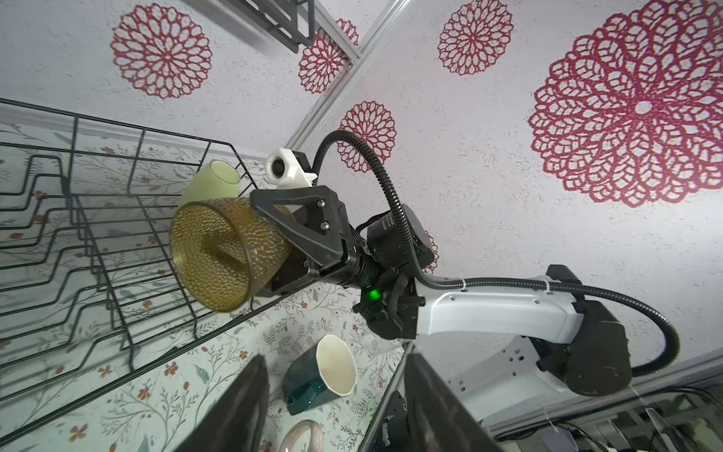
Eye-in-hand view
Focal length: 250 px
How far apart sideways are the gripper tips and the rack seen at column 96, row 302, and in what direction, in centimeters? Left: 31.2 centimeters
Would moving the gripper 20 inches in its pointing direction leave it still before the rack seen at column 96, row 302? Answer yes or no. No
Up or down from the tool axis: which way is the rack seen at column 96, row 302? Down
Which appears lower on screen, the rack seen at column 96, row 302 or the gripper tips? The gripper tips
